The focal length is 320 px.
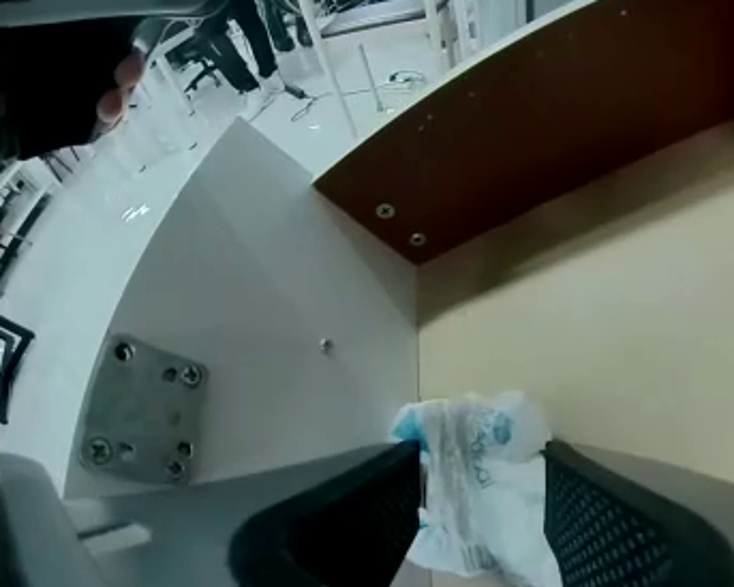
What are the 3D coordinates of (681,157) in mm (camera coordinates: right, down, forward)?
(175, -84, 118)

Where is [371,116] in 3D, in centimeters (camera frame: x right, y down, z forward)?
(-1.8, -78.1, 137.1)

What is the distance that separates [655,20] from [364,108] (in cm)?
154.9

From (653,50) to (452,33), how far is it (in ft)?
3.751

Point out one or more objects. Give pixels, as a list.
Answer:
- drawer (726, 322)

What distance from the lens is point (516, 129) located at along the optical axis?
146 mm

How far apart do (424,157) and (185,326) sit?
0.142m

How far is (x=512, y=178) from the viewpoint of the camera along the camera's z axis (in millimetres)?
172

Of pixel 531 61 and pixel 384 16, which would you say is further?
pixel 384 16

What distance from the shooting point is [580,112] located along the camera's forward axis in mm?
129

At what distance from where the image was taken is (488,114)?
0.470 feet

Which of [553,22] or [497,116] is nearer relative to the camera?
[553,22]

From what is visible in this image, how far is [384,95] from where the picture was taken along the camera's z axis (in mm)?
1435

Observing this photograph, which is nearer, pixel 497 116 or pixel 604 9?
pixel 604 9

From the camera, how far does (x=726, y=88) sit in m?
0.085

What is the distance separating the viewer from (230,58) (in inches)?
63.11

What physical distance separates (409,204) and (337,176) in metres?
0.048

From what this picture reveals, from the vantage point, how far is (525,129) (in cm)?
14.5
